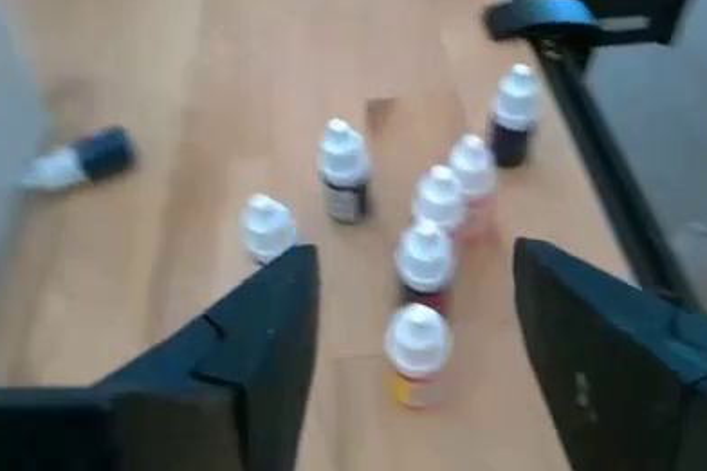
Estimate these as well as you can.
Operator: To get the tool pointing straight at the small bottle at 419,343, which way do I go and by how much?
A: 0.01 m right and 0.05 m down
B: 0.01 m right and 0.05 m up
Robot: A
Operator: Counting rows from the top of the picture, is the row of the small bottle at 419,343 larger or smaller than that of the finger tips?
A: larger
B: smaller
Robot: A
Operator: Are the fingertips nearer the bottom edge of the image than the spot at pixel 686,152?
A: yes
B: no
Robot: A
